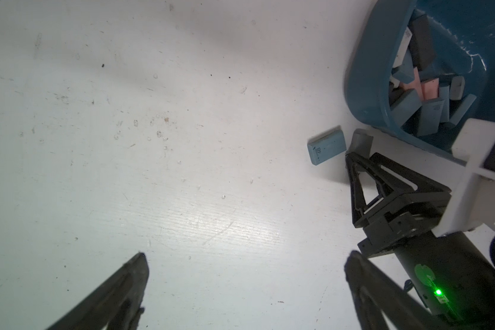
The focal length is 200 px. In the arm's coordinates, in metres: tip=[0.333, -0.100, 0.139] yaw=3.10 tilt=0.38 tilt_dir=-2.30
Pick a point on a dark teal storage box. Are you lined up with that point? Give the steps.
Dark teal storage box: pixel (480, 11)
Going straight down, the gripper lands at: (219, 176)
Error right in the picture ≈ 0.283 m
Error up in the picture ≈ 0.166 m
Picture right, in the arm's axes = (cos(yaw), sin(yaw)) = (cos(3.10), sin(3.10)) = (-0.999, 0.042)
Picture up, in the arm's axes = (-sin(yaw), cos(yaw)) = (-0.042, -0.999)
Move = error right × picture right + error up × picture up = 0.283 × (-0.999, 0.042) + 0.166 × (-0.042, -0.999) = (-0.290, -0.154) m
Goal = tip + move = (0.333, -0.100) + (-0.290, -0.154) = (0.043, -0.254) m
Distance to move = √((-0.290)² + (-0.154)²) = 0.328 m
Lined up (within 0.02 m)? 0.328 ≥ 0.02, so no
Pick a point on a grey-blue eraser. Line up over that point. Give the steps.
Grey-blue eraser: pixel (330, 146)
Going straight down, the gripper lands at: (219, 176)
Error right in the picture ≈ 0.130 m
Error up in the picture ≈ 0.027 m
Picture right, in the arm's axes = (cos(yaw), sin(yaw)) = (cos(3.10), sin(3.10)) = (-0.999, 0.042)
Picture up, in the arm's axes = (-sin(yaw), cos(yaw)) = (-0.042, -0.999)
Move = error right × picture right + error up × picture up = 0.130 × (-0.999, 0.042) + 0.027 × (-0.042, -0.999) = (-0.131, -0.022) m
Goal = tip + move = (0.333, -0.100) + (-0.131, -0.022) = (0.202, -0.122) m
Distance to move = √((-0.131)² + (-0.022)²) = 0.133 m
Lined up already (within 0.02 m)? 0.133 ≥ 0.02, so no
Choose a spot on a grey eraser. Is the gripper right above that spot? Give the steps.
Grey eraser: pixel (431, 110)
Going straight down, the gripper lands at: (219, 176)
Error right in the picture ≈ 0.261 m
Error up in the picture ≈ 0.067 m
Picture right, in the arm's axes = (cos(yaw), sin(yaw)) = (cos(3.10), sin(3.10)) = (-0.999, 0.042)
Picture up, in the arm's axes = (-sin(yaw), cos(yaw)) = (-0.042, -0.999)
Move = error right × picture right + error up × picture up = 0.261 × (-0.999, 0.042) + 0.067 × (-0.042, -0.999) = (-0.264, -0.056) m
Goal = tip + move = (0.333, -0.100) + (-0.264, -0.056) = (0.069, -0.156) m
Distance to move = √((-0.264)² + (-0.056)²) = 0.270 m
Lined up (within 0.02 m)? 0.270 ≥ 0.02, so no
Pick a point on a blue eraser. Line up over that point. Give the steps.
Blue eraser: pixel (403, 72)
Going straight down, the gripper lands at: (219, 176)
Error right in the picture ≈ 0.201 m
Error up in the picture ≈ 0.104 m
Picture right, in the arm's axes = (cos(yaw), sin(yaw)) = (cos(3.10), sin(3.10)) = (-0.999, 0.042)
Picture up, in the arm's axes = (-sin(yaw), cos(yaw)) = (-0.042, -0.999)
Move = error right × picture right + error up × picture up = 0.201 × (-0.999, 0.042) + 0.104 × (-0.042, -0.999) = (-0.205, -0.095) m
Goal = tip + move = (0.333, -0.100) + (-0.205, -0.095) = (0.128, -0.195) m
Distance to move = √((-0.205)² + (-0.095)²) = 0.226 m
Lined up already (within 0.02 m)? 0.226 ≥ 0.02, so no
